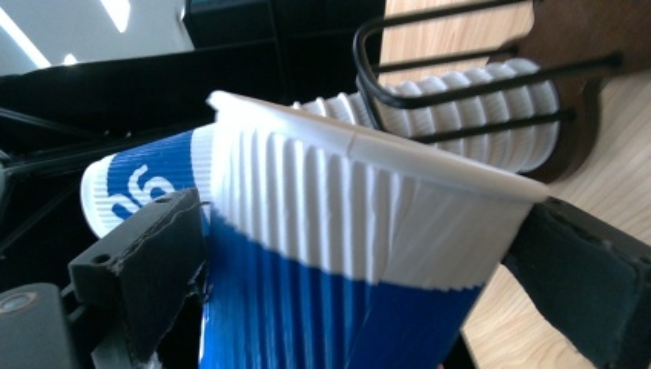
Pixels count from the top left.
pixel (472, 129) distance from viewpoint: 0.189 m
lens-to-pixel (630, 183) distance: 0.181 m
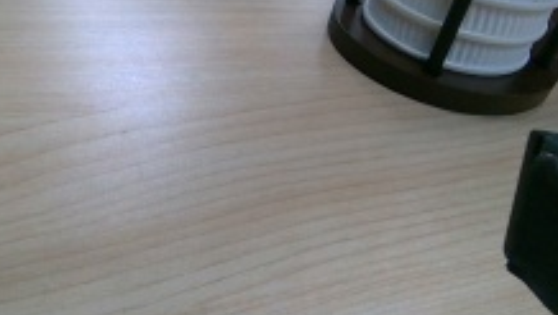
pixel (308, 60) distance from viewpoint: 0.261 m
lens-to-pixel (88, 96) distance: 0.199 m
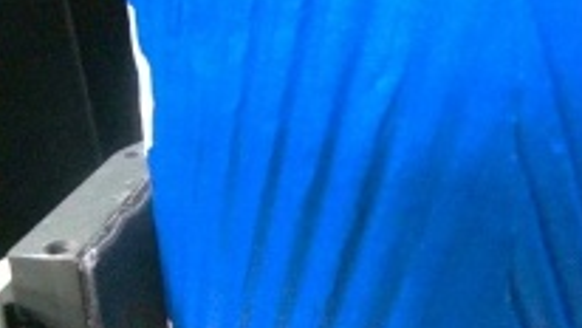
pixel (12, 165) distance from viewpoint: 1.145 m
lens-to-pixel (24, 80) distance: 1.126 m
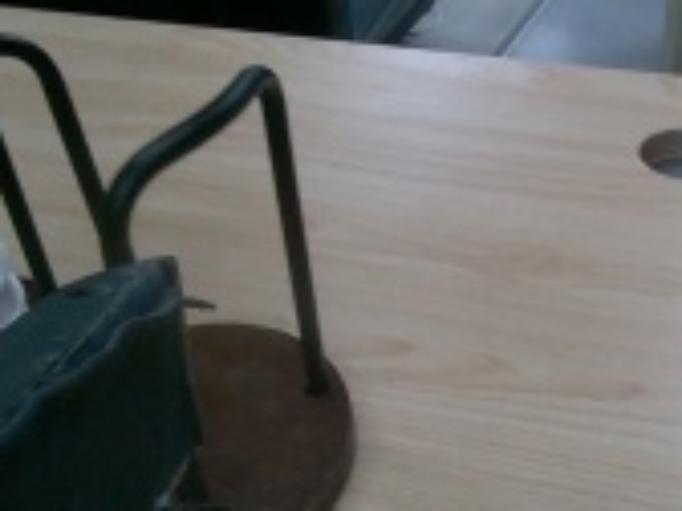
pixel (200, 314) distance from viewpoint: 0.352 m
lens-to-pixel (639, 54) distance: 1.982 m
